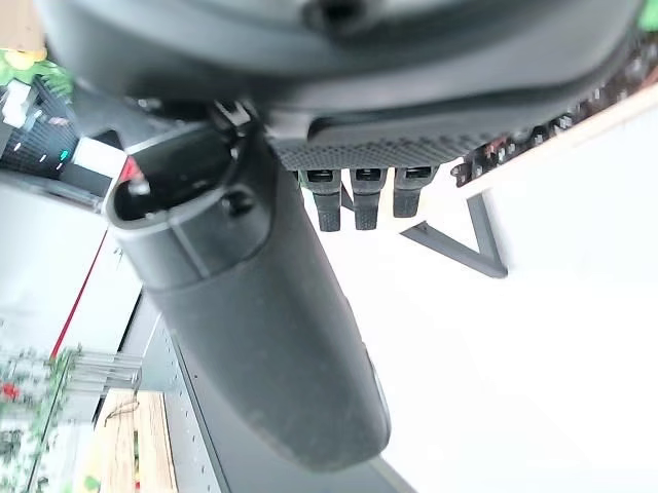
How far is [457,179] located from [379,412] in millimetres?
344

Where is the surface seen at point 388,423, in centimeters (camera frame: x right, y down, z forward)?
(1.8, 5.1, 9.3)

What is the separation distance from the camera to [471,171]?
0.353 meters

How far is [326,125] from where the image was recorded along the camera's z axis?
5.8cm

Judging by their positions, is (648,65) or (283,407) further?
(648,65)

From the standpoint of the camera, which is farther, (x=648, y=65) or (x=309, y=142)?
(x=648, y=65)

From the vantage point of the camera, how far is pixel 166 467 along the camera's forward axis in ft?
2.054

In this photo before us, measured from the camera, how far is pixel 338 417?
7.8 centimetres

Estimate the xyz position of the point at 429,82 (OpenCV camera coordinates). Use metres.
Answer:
(0.015, -0.026, 0.047)

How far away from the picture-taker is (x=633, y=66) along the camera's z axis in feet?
0.745

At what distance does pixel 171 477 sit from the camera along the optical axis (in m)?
0.608

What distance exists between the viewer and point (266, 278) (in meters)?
0.060

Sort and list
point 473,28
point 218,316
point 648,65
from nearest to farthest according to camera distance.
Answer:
1. point 473,28
2. point 218,316
3. point 648,65

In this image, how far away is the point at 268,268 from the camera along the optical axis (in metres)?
0.060

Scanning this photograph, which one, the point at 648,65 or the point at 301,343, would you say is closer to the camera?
the point at 301,343

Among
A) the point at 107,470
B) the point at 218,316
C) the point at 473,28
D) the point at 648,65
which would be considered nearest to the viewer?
the point at 473,28

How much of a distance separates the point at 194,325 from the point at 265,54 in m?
0.049

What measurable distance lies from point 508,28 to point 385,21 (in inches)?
0.64

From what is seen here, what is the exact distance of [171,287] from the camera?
0.057 meters

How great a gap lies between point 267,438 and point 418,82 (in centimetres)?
8.1

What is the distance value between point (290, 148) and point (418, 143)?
2.8cm

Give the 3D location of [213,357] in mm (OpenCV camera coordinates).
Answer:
(-24, 21, 64)
